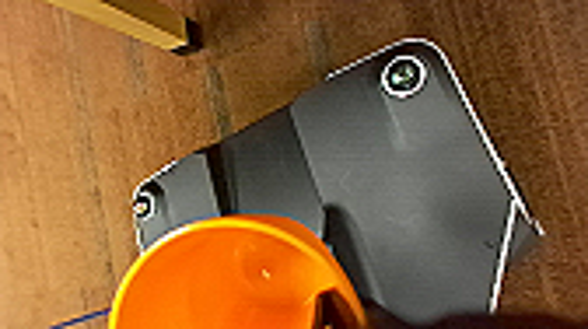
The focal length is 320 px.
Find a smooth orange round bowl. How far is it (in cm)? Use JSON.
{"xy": [239, 271], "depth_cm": 16.8}
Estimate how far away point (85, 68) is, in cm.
114.0
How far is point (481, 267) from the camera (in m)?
0.375
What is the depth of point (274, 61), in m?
0.822
